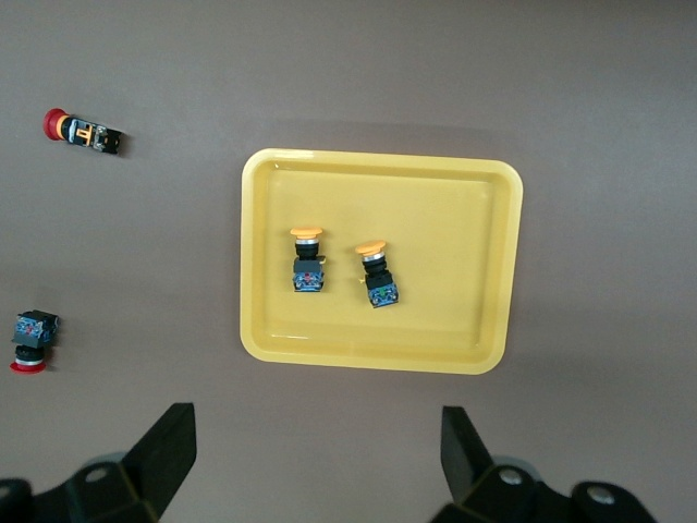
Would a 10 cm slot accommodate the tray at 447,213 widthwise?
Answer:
no
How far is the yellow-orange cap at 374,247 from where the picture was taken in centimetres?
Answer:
50.7
